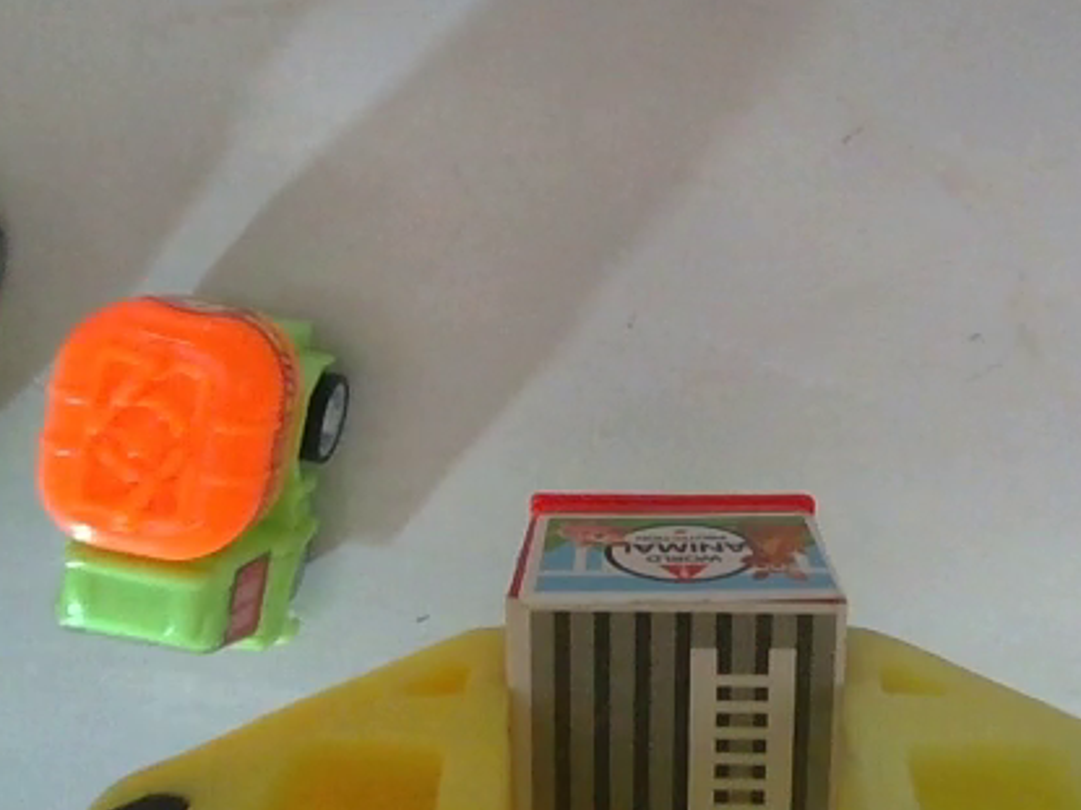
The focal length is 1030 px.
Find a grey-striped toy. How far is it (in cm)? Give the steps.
Location: (675, 701)
Endpoints: (513, 713), (836, 717)
Apparent size = sqrt((836 - 513)^2 + (717 - 713)^2) = 323 px
True size ≈ 2.4 cm
Distance = focal length * true size / apparent size = 1030 * 2.4 / 323 = 7.7 cm
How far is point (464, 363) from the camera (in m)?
0.151
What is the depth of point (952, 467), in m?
0.154
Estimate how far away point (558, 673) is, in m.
0.077
